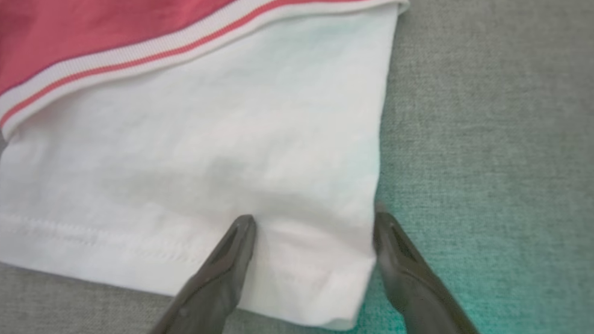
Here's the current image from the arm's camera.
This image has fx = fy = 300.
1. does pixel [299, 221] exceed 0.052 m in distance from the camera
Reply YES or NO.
YES
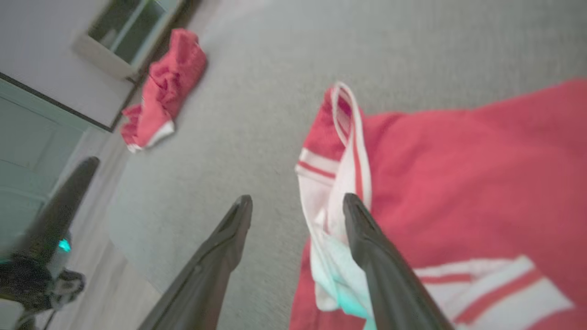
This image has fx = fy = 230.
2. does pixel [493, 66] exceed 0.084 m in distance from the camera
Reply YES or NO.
YES
